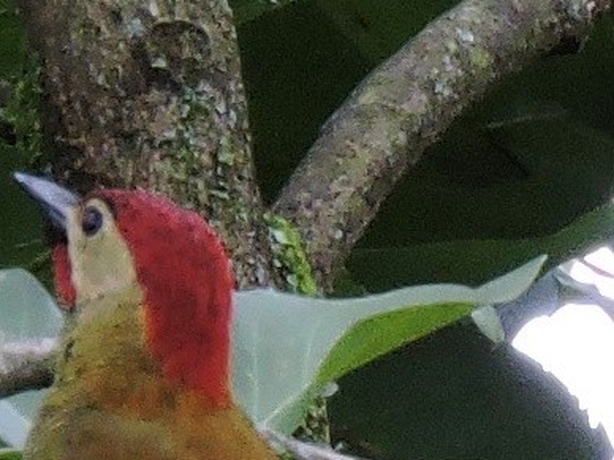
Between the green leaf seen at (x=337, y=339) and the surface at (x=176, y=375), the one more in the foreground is the green leaf seen at (x=337, y=339).
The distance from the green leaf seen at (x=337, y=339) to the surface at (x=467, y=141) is 283 mm.
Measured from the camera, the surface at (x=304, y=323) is 639 mm away.
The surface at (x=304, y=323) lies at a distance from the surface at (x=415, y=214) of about 250 mm.
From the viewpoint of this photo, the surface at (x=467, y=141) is 882 mm away.
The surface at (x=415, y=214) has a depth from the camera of 877 mm.
